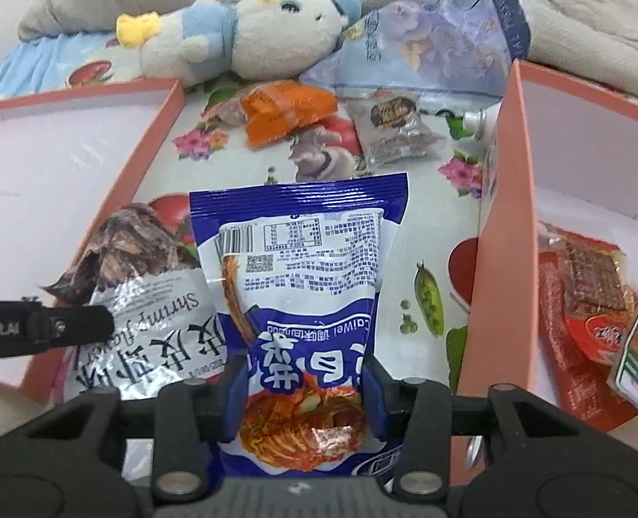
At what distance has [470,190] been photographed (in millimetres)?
338

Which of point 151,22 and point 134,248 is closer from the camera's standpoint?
point 134,248

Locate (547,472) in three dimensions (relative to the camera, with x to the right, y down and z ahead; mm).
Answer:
(38, 34, 53)

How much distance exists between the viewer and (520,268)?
0.549 feet

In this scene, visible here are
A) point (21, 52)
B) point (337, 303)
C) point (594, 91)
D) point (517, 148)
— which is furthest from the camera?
point (21, 52)

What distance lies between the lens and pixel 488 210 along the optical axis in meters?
0.281

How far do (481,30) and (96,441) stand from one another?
1.422 ft

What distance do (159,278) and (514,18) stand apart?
0.390 meters

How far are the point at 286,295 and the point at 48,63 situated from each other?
2.135 ft

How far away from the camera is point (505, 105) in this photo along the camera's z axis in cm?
27.3

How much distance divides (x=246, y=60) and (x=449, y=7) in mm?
225

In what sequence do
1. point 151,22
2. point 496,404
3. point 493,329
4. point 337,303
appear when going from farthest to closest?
point 151,22 → point 493,329 → point 337,303 → point 496,404

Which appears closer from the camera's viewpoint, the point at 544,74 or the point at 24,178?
the point at 544,74

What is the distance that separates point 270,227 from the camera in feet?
0.584

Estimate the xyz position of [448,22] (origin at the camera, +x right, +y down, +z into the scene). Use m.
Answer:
(0.132, -0.237, 0.351)

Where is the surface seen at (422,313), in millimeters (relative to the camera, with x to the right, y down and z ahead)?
(70, 37, 270)

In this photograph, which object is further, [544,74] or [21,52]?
[21,52]

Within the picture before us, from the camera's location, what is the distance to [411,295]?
0.278m

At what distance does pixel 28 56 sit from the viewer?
547 millimetres

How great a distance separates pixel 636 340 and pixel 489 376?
0.141 metres

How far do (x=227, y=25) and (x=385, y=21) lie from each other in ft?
0.543

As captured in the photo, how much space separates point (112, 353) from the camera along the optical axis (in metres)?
0.183

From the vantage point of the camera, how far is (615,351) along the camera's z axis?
0.218m
